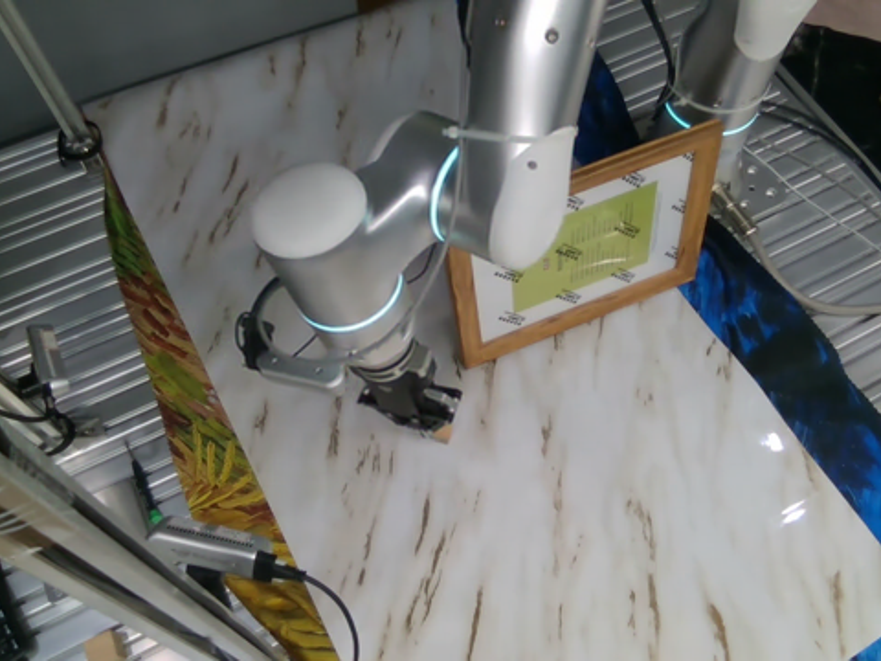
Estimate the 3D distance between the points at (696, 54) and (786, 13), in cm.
11.6
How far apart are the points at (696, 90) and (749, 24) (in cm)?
13.0
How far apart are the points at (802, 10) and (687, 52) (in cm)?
13.9
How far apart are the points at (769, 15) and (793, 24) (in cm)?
6.2
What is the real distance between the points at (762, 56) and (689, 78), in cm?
9.2
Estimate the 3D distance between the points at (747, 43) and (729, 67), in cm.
4.3
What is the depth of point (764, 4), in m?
0.878
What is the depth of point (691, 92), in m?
1.037
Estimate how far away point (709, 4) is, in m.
0.943
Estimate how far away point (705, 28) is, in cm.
96.6
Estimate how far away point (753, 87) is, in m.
1.011
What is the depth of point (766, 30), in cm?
91.9
